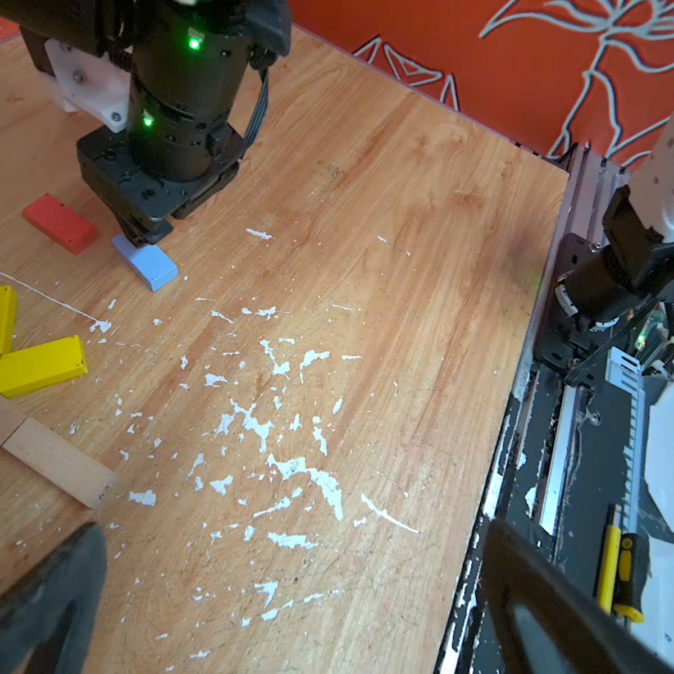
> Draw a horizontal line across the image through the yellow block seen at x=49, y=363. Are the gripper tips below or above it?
below
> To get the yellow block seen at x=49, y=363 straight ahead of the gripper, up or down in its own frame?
down
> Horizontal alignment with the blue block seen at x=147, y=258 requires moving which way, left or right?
left
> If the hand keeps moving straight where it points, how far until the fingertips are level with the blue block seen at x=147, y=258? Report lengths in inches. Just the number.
10.8
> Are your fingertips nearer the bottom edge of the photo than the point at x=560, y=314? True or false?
true
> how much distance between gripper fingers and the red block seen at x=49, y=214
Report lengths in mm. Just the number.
380
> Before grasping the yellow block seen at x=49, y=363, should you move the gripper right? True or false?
false
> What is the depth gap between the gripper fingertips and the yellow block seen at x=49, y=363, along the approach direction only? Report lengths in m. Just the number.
0.187
